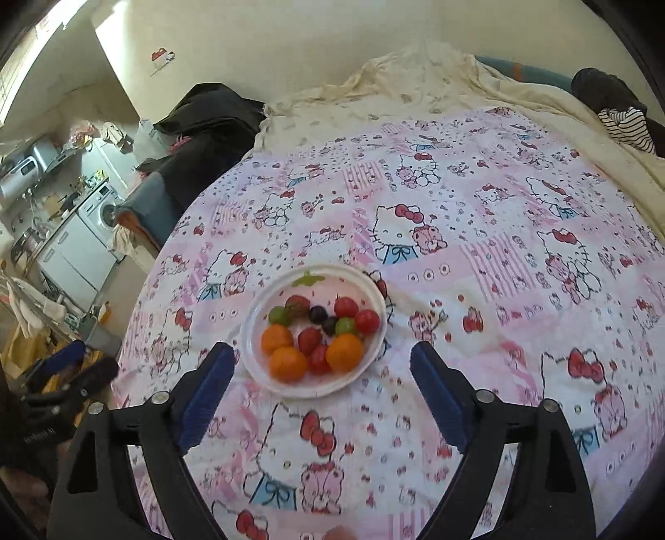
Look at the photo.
Query: depth from camera for the white plate seen at (253,344)
(in millimeters) Digits only.
Result: 335
Query: Find which of the spot at (213,72) and the spot at (443,139) lies farther from the camera.
Result: spot at (213,72)
Query: Could you figure out which of the spot at (230,220) and the spot at (127,248) is farther away?
Result: spot at (127,248)
Query: Estimate the camera's range to the spot at (114,353). (in millimeters) Digits only.
Result: 1301
Query: Now determine: the spot at (332,135) or the spot at (123,370), which is farther from the camera?
Result: spot at (332,135)
